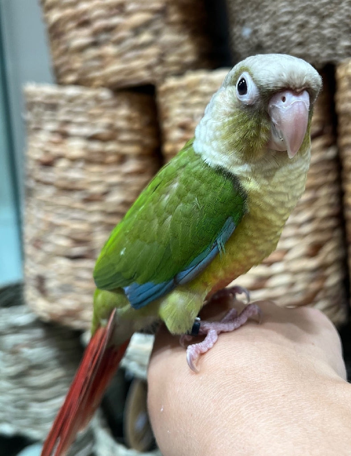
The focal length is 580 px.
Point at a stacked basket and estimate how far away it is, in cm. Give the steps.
Location: (308, 221)
Endpoints: (197, 71), (345, 319)
Size in pixels = sqrt((345 - 197)**2 + (319 - 71)**2) = 289 px
Actual size ~ 20.0 cm
Depth = focal length * actual size / size in pixels = 580 * 20.0 / 289 = 40.1 cm
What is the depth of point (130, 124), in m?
0.440
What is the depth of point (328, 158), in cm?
39.4
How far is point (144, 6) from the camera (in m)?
0.409
